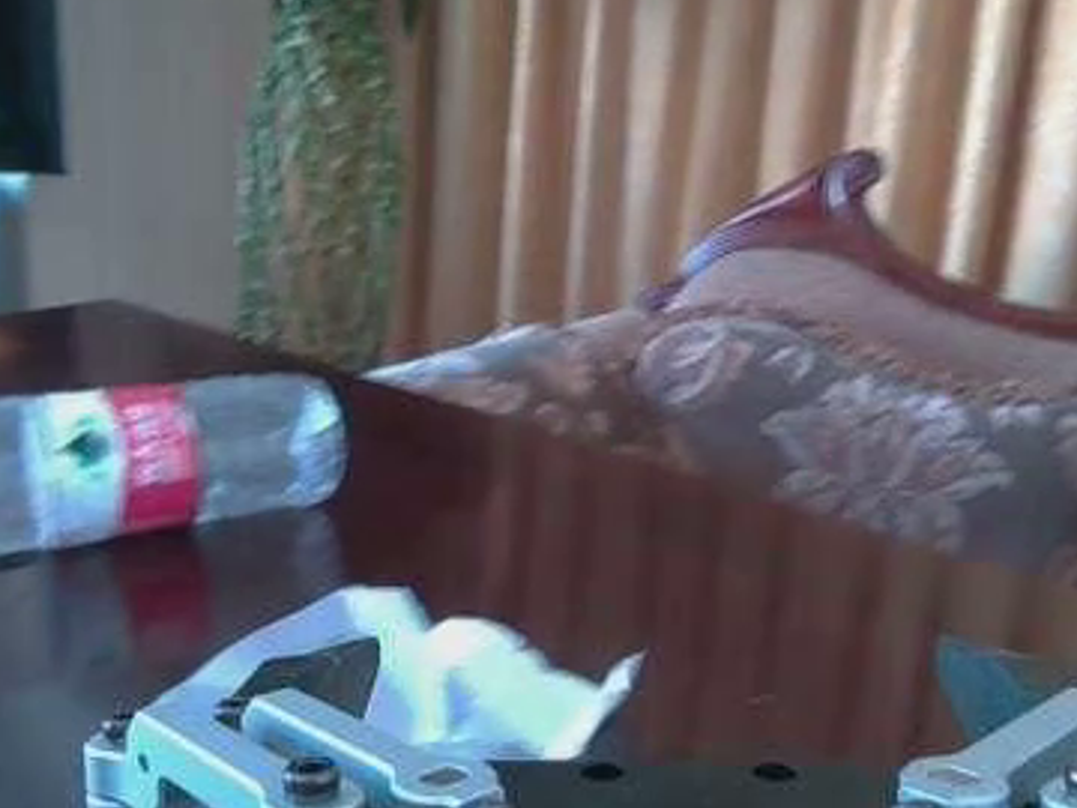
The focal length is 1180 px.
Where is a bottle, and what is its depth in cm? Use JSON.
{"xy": [61, 471], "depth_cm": 44.6}
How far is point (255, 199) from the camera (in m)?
2.178
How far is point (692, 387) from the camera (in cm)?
161.4
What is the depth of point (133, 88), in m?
2.760
